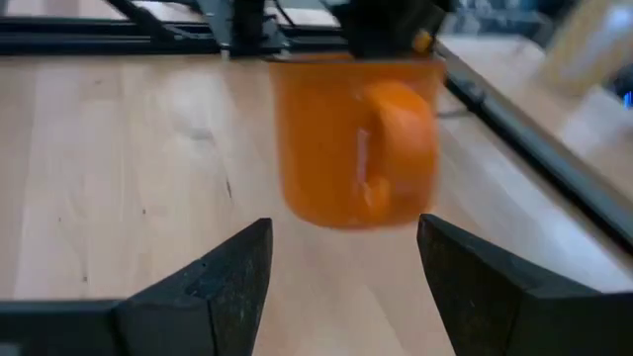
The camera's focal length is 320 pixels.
**Question:** Looking at this photo, what's the depth of the point at (311, 292)? I need it in inches. Tell me briefly.
**Answer:** It's about 12.1 inches away.

**Question:** Compute the depth of the point at (211, 32) in camera coordinates. I need it in inches. Tell me briefly.
**Answer:** It's 21.7 inches away.

**Question:** Is the point at (160, 137) nearer the camera than the point at (271, 36), or is it the reverse? Tell me briefly.
**Answer:** The point at (160, 137), I think.

